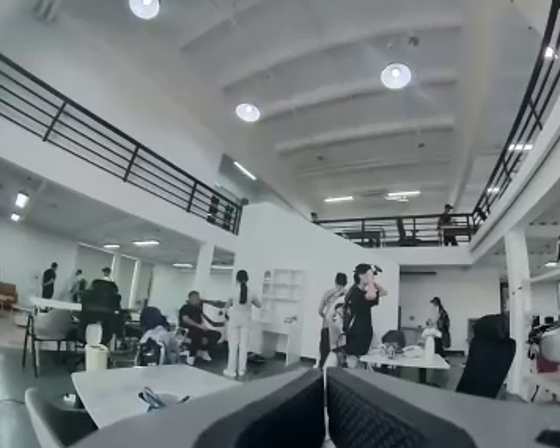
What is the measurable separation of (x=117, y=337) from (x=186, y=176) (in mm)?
3375

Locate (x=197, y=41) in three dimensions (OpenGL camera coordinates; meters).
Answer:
(-1.853, 3.857, -4.416)

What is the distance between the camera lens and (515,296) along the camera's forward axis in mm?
2151

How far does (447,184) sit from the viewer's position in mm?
6582

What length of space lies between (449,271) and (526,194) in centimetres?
348.8

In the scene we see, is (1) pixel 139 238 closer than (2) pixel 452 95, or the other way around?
(2) pixel 452 95

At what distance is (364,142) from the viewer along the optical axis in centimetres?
625.5

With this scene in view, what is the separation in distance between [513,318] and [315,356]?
3.476 meters

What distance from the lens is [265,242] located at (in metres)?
5.464

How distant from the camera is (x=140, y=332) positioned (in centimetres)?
331.7

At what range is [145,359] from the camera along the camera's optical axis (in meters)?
2.286

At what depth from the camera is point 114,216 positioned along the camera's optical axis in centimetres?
473.5

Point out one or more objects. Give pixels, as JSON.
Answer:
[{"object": "table", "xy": [134, 390]}]

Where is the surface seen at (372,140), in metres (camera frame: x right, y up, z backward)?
(2.478, 2.367, -6.097)

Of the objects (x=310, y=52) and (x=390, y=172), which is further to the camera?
(x=390, y=172)

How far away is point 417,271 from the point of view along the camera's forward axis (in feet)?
16.988

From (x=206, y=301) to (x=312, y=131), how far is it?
16.846 ft

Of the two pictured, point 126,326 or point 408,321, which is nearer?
point 126,326
